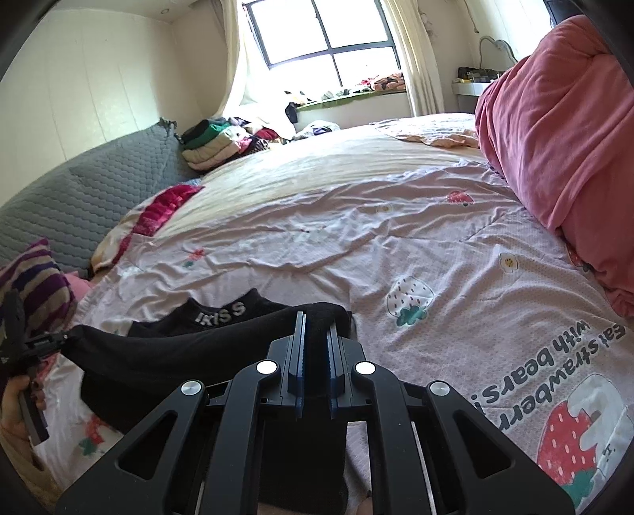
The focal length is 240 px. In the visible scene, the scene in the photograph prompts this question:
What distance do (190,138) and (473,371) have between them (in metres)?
2.161

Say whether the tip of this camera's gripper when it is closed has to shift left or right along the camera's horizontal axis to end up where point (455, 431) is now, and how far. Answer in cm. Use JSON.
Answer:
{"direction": "right", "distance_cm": 3.6}

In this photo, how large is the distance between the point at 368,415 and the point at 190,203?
1.164 meters

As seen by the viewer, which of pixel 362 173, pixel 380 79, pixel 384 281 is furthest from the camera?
pixel 380 79

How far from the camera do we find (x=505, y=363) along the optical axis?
0.521 ft

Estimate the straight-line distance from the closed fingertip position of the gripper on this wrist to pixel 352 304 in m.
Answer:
0.160

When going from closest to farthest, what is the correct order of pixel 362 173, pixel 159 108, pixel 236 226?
pixel 236 226, pixel 362 173, pixel 159 108

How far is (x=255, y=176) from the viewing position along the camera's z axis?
100.6 cm

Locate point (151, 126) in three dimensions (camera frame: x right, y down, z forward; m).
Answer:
(-1.303, -1.063, 1.388)

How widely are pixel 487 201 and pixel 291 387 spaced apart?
0.471 metres

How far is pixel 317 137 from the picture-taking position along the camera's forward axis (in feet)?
4.573

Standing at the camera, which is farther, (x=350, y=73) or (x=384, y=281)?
(x=350, y=73)

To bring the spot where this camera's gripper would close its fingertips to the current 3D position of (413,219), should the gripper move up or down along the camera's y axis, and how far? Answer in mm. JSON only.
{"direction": "up", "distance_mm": 105}

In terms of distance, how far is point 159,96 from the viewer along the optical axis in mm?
1565

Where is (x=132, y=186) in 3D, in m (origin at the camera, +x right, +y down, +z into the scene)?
(-1.096, -0.440, 1.105)

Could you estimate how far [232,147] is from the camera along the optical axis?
1640mm

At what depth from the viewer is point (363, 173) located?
2.127 feet

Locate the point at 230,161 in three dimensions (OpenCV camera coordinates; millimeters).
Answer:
(-654, -757, 1694)

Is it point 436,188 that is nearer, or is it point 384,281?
point 384,281

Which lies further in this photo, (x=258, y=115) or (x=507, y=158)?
(x=258, y=115)

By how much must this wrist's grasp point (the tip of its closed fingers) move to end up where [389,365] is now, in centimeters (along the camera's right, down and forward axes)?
(6.9, 6.3, 7.8)

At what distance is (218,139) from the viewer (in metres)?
1.615

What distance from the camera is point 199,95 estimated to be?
214.3 centimetres

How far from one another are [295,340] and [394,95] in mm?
2897

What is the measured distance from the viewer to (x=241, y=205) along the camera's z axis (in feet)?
2.367

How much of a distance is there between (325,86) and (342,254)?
3.152 meters

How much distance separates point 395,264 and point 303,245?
0.177m
